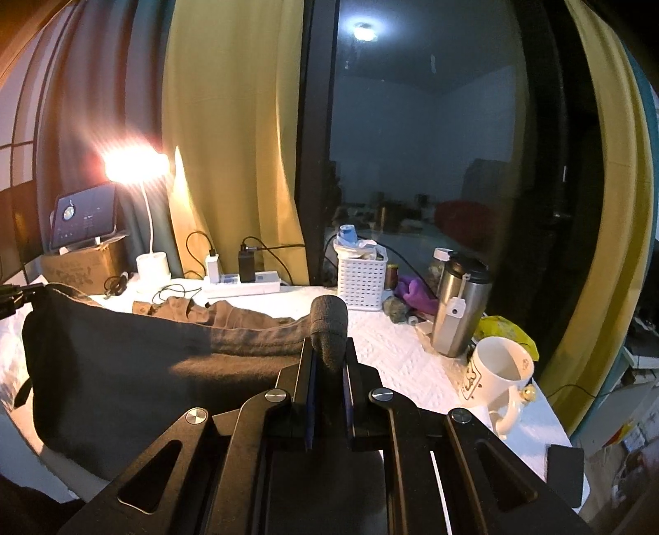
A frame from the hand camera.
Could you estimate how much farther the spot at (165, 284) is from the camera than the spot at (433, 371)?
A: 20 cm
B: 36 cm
A
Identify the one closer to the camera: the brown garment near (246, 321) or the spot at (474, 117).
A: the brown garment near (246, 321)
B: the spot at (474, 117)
A
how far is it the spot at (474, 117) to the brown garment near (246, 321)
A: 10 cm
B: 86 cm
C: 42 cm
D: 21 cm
B
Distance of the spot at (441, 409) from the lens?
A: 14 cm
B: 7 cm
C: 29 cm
C
